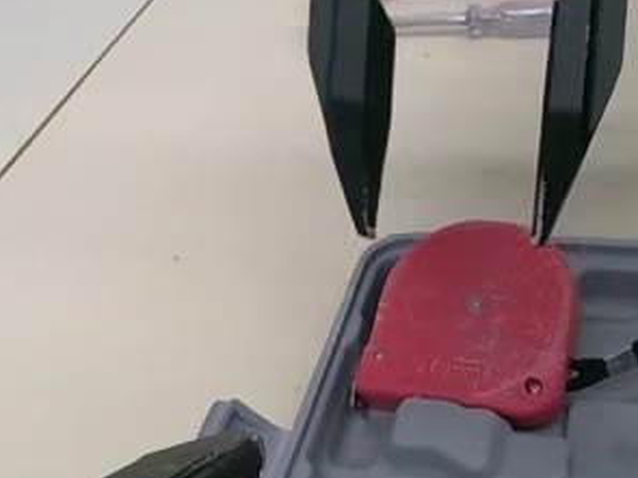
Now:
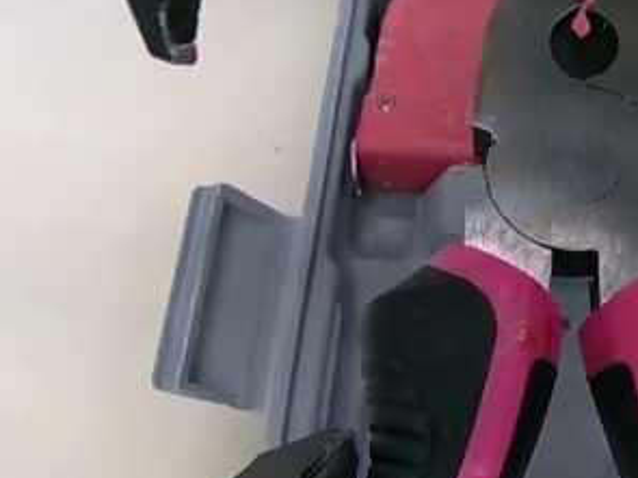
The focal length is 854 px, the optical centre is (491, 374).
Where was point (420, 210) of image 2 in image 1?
[387, 433]
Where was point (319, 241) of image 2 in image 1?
[300, 448]
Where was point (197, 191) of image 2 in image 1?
[215, 405]
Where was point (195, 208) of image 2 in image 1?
[213, 413]
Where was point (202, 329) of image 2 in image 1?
out of view
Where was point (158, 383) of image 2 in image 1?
out of view
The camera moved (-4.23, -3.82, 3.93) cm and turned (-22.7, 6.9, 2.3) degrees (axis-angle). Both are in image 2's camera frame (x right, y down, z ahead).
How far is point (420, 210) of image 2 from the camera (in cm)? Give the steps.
In image 1: (387, 433)
Lens distortion: small
Corrected for the turn = (387, 433) rotated by (22.7, -6.9, -2.3) degrees = (266, 88)
Shift in x = 266 − 420 = -154 px
Pixels from centre = 266 − 491 = -225 px
Depth = (focal length × move right − pixels from centre × move ahead) / shift = (854 × (-4.23) − (-225) × 3.93) / (-154) = (-3612.42 − (-884.25)) / (-154) = -2728.17 / (-154) = 17.7 cm
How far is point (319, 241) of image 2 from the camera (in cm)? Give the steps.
In image 1: (300, 448)
Lens distortion: small
Corrected for the turn = (300, 448) rotated by (22.7, -6.9, -2.3) degrees = (172, 107)
Shift in x = 172 − 319 = -147 px
Pixels from centre = 172 − 491 = -319 px
Depth = (focal length × move right − pixels from centre × move ahead) / shift = (854 × (-4.23) − (-319) × 3.93) / (-147) = (-3612.42 − (-1253.67)) / (-147) = -2358.75 / (-147) = 16.0 cm
